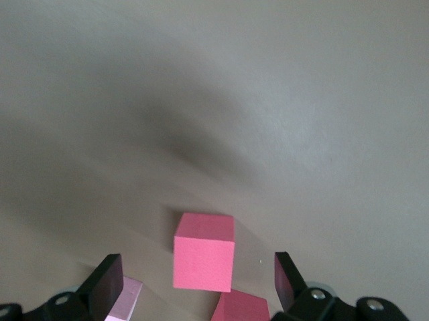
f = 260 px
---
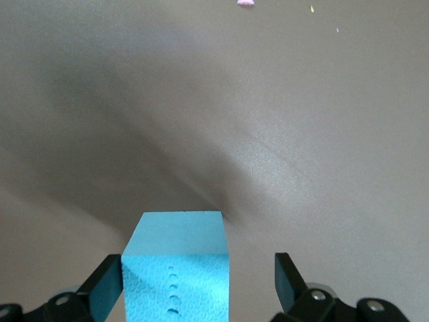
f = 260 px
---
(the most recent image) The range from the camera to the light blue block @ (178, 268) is one hundred thirty-five millimetres.
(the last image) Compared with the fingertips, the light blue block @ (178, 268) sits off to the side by nine millimetres to the left.
